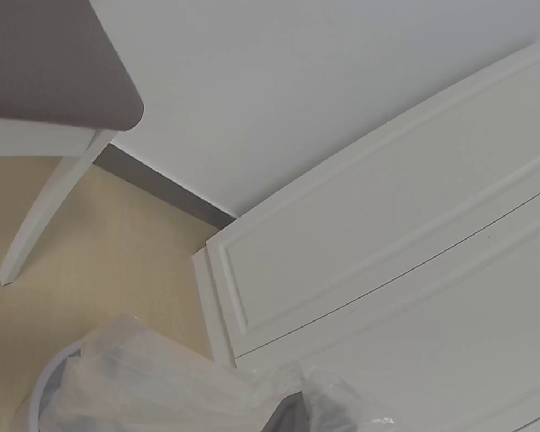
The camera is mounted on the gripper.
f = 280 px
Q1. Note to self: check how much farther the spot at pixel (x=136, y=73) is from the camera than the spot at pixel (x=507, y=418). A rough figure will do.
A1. 34 centimetres behind.

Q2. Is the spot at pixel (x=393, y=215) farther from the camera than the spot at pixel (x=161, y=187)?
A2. No

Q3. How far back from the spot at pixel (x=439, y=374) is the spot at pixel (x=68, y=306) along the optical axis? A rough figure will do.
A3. My estimate is 8 centimetres.

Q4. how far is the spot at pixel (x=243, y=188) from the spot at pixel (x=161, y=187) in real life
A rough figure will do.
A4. They're about 31 centimetres apart.

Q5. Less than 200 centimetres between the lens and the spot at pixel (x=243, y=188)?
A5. Yes

